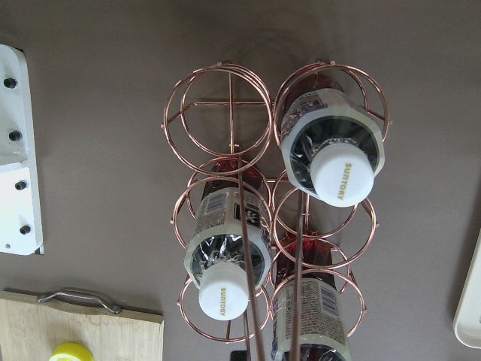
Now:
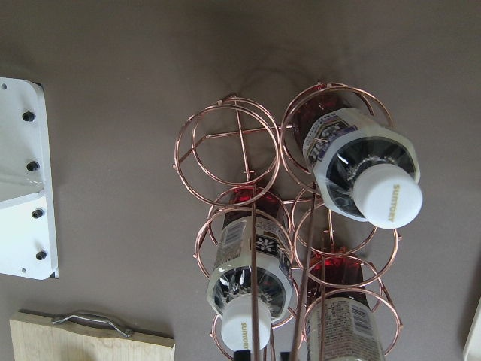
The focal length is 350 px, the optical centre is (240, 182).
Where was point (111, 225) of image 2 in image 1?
[97, 198]
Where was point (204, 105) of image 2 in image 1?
[192, 71]
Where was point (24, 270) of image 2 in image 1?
[8, 246]
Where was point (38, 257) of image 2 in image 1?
[22, 231]
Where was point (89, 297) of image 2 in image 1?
[76, 273]
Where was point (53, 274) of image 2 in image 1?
[38, 250]
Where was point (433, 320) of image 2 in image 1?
[422, 291]
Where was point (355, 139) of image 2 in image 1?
moved
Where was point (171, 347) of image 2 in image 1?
[160, 323]
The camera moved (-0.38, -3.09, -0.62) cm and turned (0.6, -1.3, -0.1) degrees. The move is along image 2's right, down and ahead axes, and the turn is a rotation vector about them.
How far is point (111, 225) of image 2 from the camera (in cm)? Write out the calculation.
In image 1: (97, 198)
Lens distortion: small
Corrected for the turn = (97, 198) rotated by (-0.6, 1.3, 0.1) degrees = (106, 201)
Parallax in y = 201 - 225 = -24 px
Pixels from centre = 201 - 182 = 19 px
Depth = (focal length * move down - pixels from centre * move ahead) / parallax = (350 * (-3.09) - 19 * (-0.62)) / (-24) = (-1081.5 - (-11.78)) / (-24) = -1069.72 / (-24) = 44.6 cm
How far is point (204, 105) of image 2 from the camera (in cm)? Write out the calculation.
In image 1: (192, 71)
Lens distortion: small
Corrected for the turn = (192, 71) rotated by (-0.6, 1.3, 0.1) degrees = (200, 75)
Parallax in y = 75 - 105 = -30 px
Pixels from centre = 75 - 182 = -107 px
Depth = (focal length * move down - pixels from centre * move ahead) / parallax = (350 * (-3.09) - (-107) * (-0.62)) / (-30) = (-1081.5 - 66.34) / (-30) = -1147.84 / (-30) = 38.3 cm
